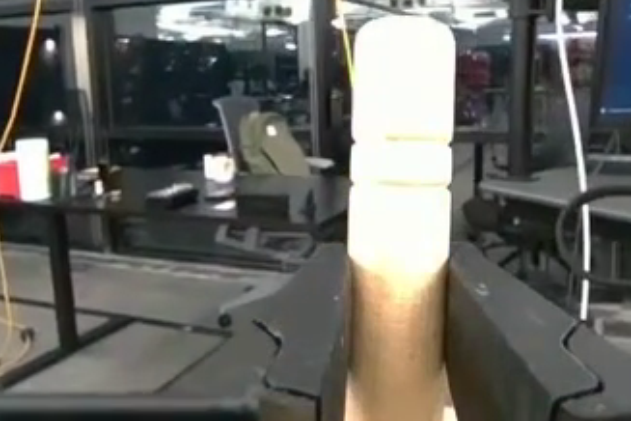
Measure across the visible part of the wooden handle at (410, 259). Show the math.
Physical span ≈ 1.6 cm
Edge pixels: (347, 258), (446, 261)
Apparent span = sqrt((446 - 347)^2 + (261 - 258)^2) = 99 px
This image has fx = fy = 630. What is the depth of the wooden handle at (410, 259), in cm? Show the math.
Depth = focal length * physical span / apparent span = 630 * 1.6 / 99 = 10.2 cm
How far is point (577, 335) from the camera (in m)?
0.072
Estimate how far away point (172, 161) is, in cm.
408.0
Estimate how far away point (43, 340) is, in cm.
288.0
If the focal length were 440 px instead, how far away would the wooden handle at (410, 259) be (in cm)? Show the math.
Depth = focal length * physical span / apparent span = 440 * 1.6 / 99 = 7.1 cm
